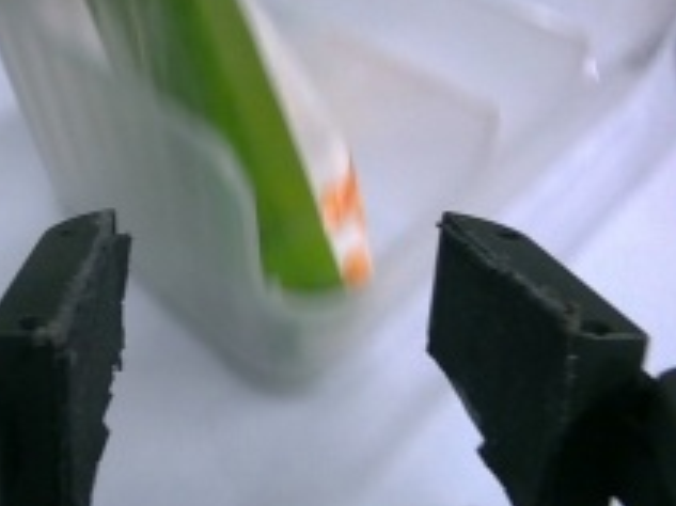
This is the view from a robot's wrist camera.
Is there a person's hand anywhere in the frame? No, no hand visible.
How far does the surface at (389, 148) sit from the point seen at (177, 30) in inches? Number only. 4.6
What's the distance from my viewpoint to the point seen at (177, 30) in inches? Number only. 4.9
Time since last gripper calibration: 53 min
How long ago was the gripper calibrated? 53 min ago
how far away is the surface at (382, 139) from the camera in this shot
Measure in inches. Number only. 9.1
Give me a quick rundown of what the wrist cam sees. Two dark, worn gripper jaws are open at the left and right edges. Between and beyond them is a blurry translucent container on a white surface, holding something flat that is green on one side and white with orange marks on another.
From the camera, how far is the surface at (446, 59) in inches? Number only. 10.5
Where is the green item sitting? It's inside the translucent container.
